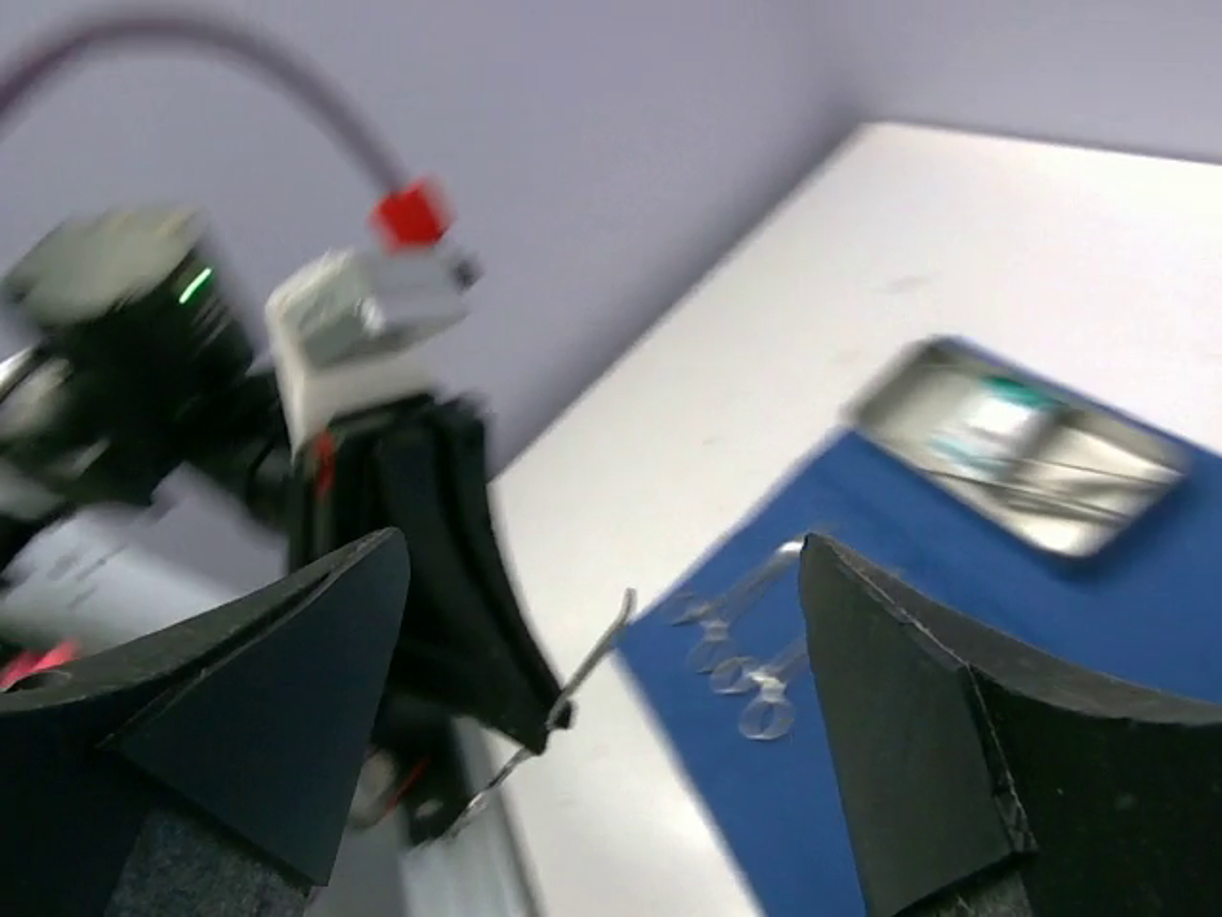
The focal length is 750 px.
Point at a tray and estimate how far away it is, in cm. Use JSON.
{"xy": [1093, 469], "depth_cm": 45.0}
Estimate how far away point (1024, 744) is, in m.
0.064
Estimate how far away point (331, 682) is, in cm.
11.2
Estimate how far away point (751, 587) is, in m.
0.549
